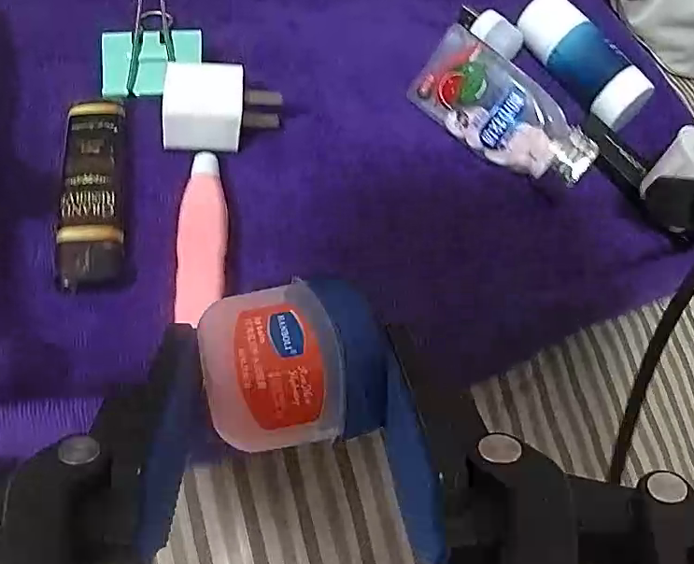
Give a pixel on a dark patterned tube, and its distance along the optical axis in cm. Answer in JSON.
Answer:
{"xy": [91, 190], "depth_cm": 17.9}

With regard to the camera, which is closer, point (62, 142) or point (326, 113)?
point (62, 142)

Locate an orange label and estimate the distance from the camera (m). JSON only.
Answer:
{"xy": [278, 369], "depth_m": 0.107}

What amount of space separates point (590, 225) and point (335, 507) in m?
0.161

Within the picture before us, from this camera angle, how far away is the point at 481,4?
29.1cm

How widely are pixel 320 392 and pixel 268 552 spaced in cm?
8.0

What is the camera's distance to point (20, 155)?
0.186 meters

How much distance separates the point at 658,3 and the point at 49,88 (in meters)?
0.354

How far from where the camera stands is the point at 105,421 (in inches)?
3.43

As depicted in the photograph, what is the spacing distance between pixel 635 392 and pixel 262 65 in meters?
0.209

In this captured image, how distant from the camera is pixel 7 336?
0.151 m

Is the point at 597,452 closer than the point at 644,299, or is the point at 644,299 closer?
the point at 597,452

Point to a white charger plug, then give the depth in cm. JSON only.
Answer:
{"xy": [202, 105], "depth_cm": 18.6}

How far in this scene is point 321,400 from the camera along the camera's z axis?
0.109 m

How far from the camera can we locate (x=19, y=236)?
6.78 inches

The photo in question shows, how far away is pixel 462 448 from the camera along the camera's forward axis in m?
0.086

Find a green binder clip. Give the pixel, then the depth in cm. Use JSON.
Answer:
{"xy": [147, 55], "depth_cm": 20.4}

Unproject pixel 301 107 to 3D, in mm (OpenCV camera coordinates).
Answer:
(-19, -72, 229)

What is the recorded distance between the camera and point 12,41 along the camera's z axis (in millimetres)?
198

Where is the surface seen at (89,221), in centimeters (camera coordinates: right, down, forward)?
(-8.4, -1.8, 17.4)

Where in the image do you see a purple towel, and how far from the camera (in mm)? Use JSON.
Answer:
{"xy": [389, 219], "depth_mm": 216}

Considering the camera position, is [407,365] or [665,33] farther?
[665,33]
